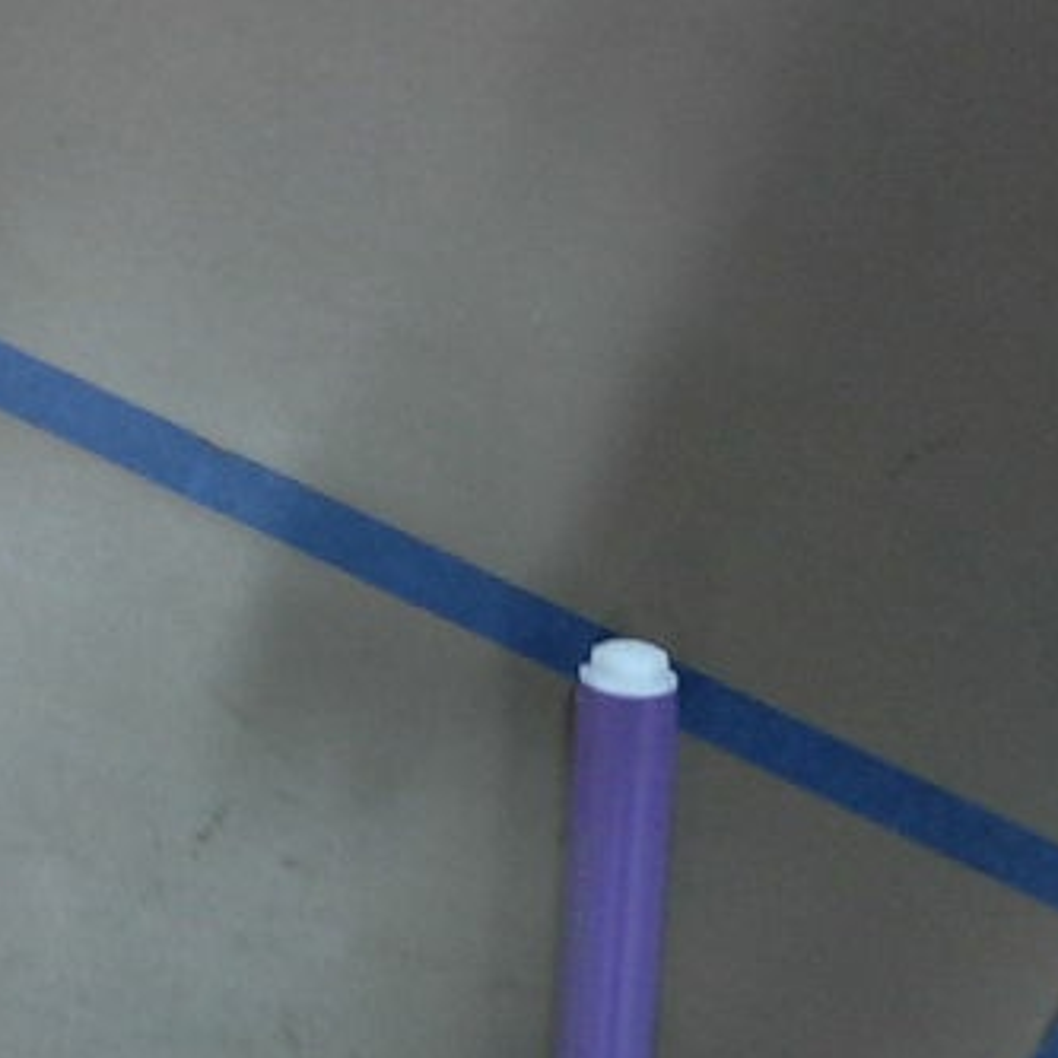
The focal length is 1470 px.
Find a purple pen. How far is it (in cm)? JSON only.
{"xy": [627, 710], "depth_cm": 21.5}
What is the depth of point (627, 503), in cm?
21.5
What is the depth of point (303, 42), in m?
0.205
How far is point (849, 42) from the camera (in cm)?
20.2
